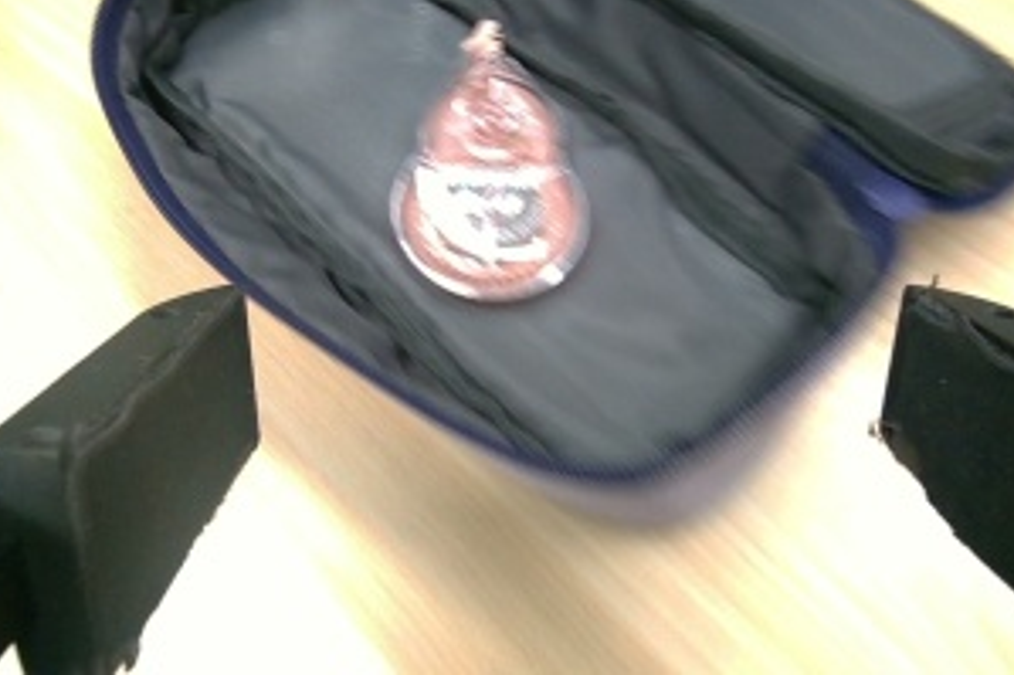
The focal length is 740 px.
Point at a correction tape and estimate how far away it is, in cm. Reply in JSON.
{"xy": [486, 198], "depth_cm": 21.6}
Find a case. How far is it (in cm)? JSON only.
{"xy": [788, 113], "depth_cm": 19.4}
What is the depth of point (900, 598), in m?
0.17
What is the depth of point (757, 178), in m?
0.21
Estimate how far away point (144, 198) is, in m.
0.23
